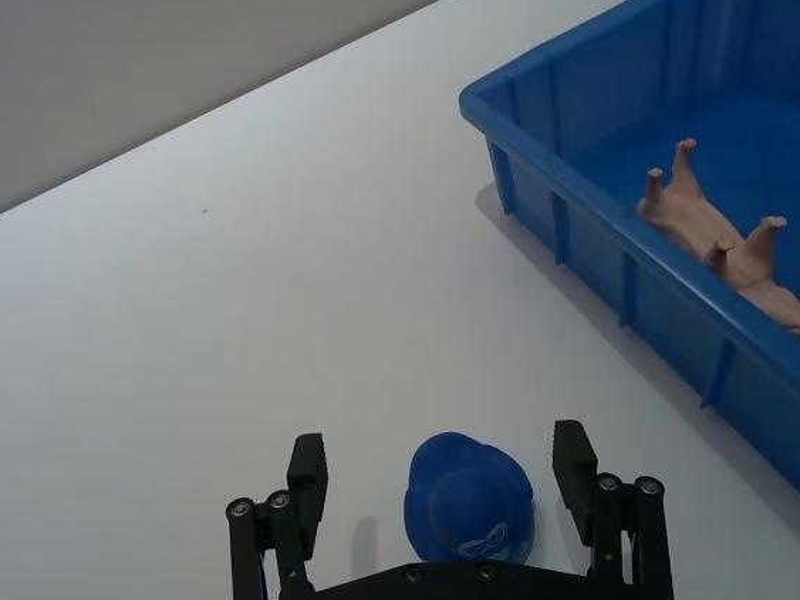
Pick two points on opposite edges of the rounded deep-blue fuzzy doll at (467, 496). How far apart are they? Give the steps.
Real size ≈ 4.3 cm
Edges: (405, 496), (532, 498)
Size in the image = √((532 - 405)² + (498 - 496)²) = 127 px
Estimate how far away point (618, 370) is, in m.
0.23
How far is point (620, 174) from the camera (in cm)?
30.2
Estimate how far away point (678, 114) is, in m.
0.33
